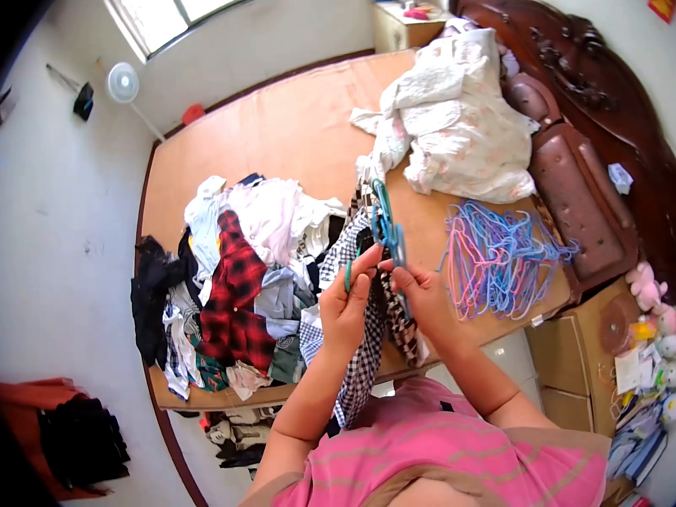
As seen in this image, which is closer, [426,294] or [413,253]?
[426,294]

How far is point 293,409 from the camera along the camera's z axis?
1.130 ft

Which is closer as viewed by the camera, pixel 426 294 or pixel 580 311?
pixel 426 294

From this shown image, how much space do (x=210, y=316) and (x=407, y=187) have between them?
908 mm

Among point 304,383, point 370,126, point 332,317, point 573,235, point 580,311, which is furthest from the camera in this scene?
point 370,126

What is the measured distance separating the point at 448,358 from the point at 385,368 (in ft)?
1.815

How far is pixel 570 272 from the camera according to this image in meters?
0.748

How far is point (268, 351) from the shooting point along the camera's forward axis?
31.87 inches

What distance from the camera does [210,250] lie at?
99.0cm

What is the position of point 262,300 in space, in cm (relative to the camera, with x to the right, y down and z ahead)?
(-25.5, 15.8, 84.5)

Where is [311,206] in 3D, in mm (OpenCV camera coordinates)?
(-109, -190, 1037)

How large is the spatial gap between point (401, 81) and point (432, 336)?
1.024 m

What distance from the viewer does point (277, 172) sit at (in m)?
1.167

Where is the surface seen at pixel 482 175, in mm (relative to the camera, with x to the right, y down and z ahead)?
(544, -301, 850)

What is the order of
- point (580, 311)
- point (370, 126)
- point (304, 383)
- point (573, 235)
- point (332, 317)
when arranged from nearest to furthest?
1. point (332, 317)
2. point (304, 383)
3. point (580, 311)
4. point (573, 235)
5. point (370, 126)

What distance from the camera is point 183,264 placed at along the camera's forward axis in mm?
1010

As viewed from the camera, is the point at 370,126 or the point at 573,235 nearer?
the point at 573,235

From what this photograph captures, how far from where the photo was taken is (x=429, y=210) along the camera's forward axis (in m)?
0.978

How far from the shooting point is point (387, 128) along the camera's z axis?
42.26 inches

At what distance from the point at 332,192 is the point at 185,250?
2.386ft

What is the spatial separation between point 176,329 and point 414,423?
104.7cm

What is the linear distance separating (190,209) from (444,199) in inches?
47.05

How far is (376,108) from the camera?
1.142 m
